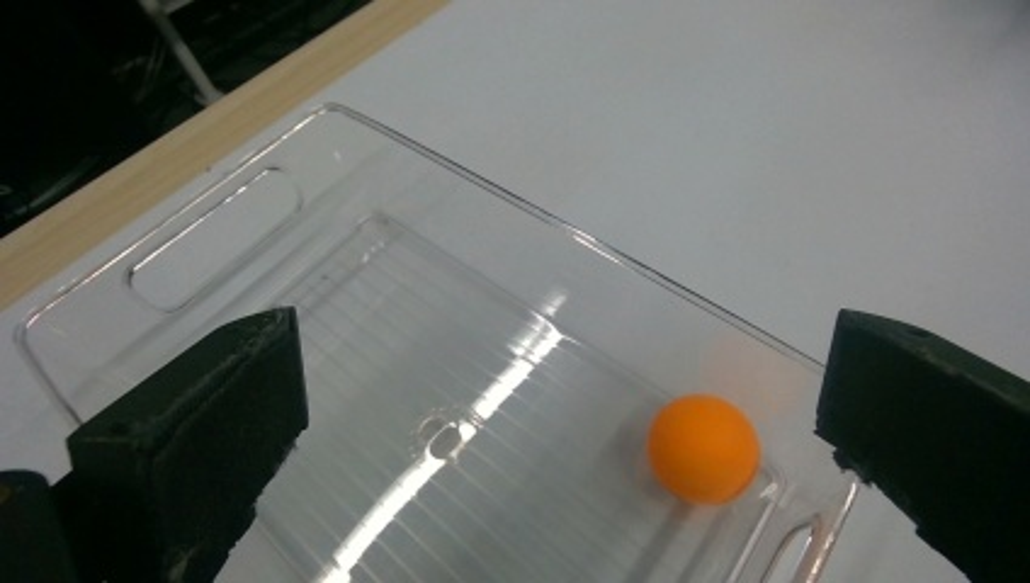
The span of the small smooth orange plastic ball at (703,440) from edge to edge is 3.9 centimeters.
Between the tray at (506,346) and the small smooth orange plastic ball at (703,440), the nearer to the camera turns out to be the small smooth orange plastic ball.
